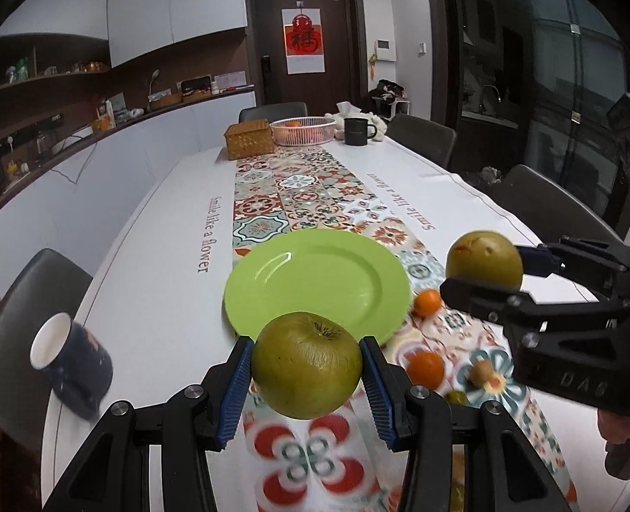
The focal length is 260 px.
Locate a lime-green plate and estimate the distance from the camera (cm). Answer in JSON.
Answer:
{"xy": [315, 284], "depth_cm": 32.3}

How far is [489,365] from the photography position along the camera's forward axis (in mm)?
194

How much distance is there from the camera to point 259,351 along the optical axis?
101 mm

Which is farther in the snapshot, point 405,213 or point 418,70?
point 418,70

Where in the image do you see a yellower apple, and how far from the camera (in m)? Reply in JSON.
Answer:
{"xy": [484, 258], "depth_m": 0.124}

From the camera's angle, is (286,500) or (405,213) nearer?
(286,500)

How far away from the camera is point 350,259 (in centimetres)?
35.5

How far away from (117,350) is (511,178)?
32.45 inches

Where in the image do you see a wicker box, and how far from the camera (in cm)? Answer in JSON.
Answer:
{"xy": [249, 139], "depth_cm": 78.9}

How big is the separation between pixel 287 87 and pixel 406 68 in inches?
40.98

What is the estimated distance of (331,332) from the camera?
4.22 inches

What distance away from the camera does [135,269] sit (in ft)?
1.250

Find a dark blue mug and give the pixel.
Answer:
(70, 370)

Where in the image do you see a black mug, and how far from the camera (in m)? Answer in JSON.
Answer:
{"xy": [358, 131], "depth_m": 0.833}

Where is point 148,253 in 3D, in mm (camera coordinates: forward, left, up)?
(418, 307, 11)

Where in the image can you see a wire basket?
(302, 130)

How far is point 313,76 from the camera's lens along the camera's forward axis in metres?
1.940

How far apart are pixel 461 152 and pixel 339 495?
2.295 m

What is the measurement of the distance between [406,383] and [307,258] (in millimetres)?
288

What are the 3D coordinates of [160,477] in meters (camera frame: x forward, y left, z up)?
(0.140, 0.138, -0.196)

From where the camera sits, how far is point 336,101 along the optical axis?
2.129 meters

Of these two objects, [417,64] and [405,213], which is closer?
[405,213]

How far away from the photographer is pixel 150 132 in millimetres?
1482
